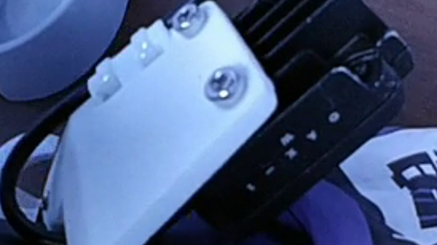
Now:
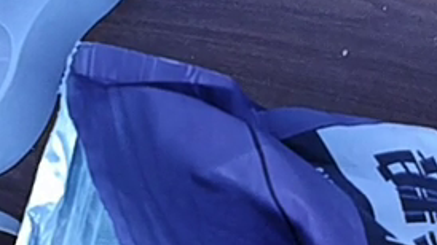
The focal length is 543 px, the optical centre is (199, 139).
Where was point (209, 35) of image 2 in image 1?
out of view
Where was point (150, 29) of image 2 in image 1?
out of view
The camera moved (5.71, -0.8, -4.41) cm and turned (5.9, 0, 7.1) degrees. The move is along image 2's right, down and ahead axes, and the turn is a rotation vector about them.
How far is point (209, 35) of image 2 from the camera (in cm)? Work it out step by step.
Match in image 1: out of view, so can't triangulate
Depth by eye ≈ 44.8 cm
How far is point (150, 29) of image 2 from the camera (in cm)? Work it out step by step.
Match in image 1: out of view, so can't triangulate
Depth by eye ≈ 47.1 cm
